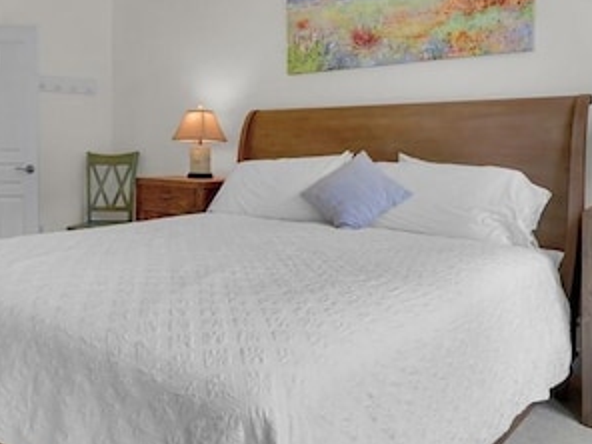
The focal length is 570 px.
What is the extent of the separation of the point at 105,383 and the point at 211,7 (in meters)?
3.56

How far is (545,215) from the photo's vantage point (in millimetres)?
2918

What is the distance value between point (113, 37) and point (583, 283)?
4211 mm

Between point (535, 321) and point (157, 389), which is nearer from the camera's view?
point (157, 389)

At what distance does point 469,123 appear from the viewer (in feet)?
10.2

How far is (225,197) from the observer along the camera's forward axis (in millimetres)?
3359

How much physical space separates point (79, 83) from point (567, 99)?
12.3ft

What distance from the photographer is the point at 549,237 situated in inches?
114

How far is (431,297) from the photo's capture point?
168 cm

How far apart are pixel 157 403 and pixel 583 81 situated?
2.61m

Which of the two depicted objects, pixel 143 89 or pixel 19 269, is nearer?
pixel 19 269

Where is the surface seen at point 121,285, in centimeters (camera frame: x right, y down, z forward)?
(-51, 18, 163)

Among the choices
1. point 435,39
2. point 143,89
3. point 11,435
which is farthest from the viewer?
point 143,89

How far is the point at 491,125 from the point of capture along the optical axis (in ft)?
9.97

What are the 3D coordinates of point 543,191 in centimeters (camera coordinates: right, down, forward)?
(109, -16, 277)

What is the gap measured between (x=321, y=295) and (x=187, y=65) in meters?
3.31

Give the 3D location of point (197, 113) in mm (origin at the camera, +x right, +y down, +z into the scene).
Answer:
(-727, -794, 3989)

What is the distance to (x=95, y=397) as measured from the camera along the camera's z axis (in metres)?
1.29

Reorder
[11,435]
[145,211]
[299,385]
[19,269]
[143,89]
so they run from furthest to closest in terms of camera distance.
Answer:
[143,89], [145,211], [19,269], [11,435], [299,385]

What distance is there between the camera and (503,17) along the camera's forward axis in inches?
120

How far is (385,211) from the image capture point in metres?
2.80

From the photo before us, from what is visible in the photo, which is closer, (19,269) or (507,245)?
(19,269)

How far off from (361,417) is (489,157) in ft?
6.89
